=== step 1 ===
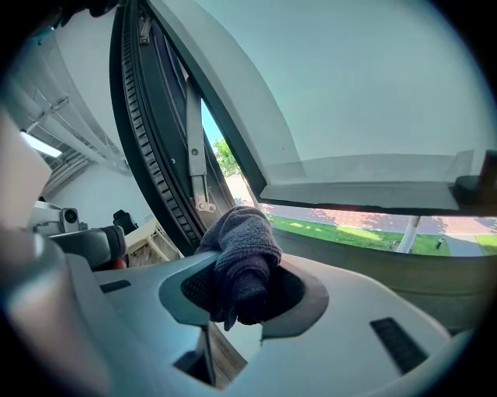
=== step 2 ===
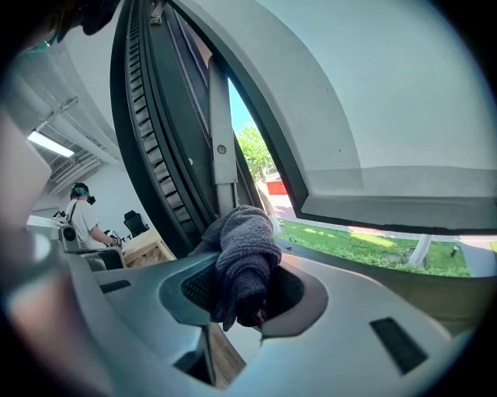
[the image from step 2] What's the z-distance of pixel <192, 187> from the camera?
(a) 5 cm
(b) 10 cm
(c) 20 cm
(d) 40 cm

b

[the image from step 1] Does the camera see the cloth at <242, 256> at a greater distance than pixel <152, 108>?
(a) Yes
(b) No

b

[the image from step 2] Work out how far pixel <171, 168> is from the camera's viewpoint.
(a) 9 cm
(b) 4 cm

a

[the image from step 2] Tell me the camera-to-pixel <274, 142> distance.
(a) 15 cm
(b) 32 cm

a

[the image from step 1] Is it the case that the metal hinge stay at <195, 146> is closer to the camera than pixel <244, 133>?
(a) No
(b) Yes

b

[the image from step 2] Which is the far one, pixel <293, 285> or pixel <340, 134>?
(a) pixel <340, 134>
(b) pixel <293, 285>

a

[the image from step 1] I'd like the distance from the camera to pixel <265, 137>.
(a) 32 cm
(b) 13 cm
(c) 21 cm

c

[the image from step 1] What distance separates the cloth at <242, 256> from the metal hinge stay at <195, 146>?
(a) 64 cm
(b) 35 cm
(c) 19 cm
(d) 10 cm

c

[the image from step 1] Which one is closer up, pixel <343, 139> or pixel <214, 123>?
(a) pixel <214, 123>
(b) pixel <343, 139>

b

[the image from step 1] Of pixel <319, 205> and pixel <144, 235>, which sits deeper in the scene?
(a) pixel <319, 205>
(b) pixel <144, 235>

b

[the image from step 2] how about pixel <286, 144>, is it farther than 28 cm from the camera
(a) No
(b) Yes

a

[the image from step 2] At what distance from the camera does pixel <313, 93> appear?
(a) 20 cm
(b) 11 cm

b

